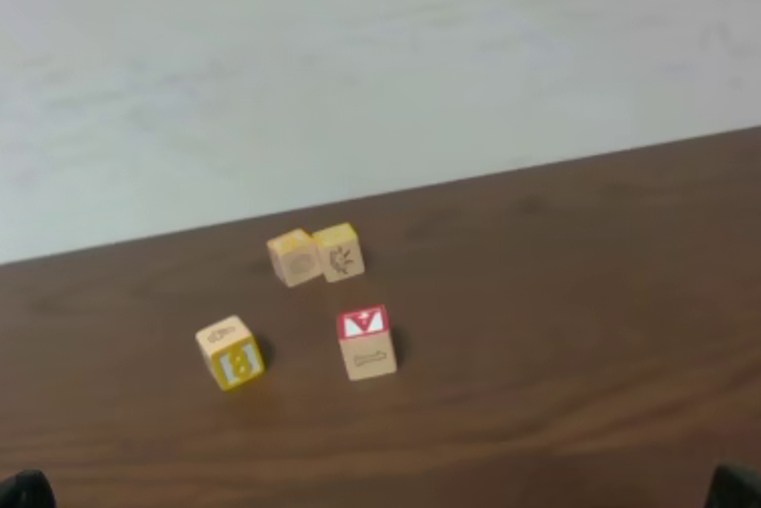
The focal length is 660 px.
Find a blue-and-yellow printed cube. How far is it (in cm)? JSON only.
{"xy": [226, 341], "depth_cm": 39.5}
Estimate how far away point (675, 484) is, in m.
0.281
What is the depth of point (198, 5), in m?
0.527
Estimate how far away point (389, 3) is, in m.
0.522
